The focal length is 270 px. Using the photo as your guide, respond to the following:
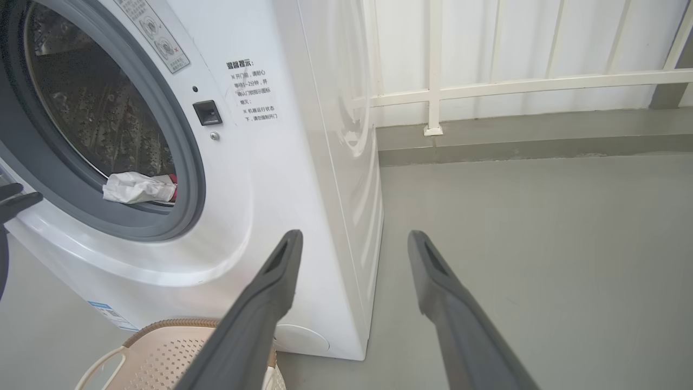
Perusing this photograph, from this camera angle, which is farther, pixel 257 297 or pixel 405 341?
pixel 405 341

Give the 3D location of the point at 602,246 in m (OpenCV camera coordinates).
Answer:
(0.613, 0.065, 0.609)

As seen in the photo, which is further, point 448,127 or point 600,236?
point 448,127

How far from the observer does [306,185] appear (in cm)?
25.7

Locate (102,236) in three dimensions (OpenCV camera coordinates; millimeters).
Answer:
(-392, 29, 417)

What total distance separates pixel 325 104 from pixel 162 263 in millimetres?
370

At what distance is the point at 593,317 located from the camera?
48.5 cm

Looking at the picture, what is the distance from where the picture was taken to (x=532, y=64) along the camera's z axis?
3.111 feet

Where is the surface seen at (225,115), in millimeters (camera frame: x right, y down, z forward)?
(-112, -97, 246)

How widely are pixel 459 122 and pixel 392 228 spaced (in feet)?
2.342

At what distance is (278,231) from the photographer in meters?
0.304

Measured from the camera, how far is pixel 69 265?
465 mm

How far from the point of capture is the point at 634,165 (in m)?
0.826

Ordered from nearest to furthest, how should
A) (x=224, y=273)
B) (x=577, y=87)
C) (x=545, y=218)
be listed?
(x=224, y=273)
(x=545, y=218)
(x=577, y=87)

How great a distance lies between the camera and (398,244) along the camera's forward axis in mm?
743

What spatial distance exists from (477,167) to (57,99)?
44.96 inches

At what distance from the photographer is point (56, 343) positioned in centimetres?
66.0

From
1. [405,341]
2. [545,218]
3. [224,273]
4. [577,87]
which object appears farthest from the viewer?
[577,87]

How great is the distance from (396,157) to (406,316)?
0.711 metres

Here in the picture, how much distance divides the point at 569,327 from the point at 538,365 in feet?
0.354

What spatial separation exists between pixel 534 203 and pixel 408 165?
0.480m

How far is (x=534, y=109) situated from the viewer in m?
1.097
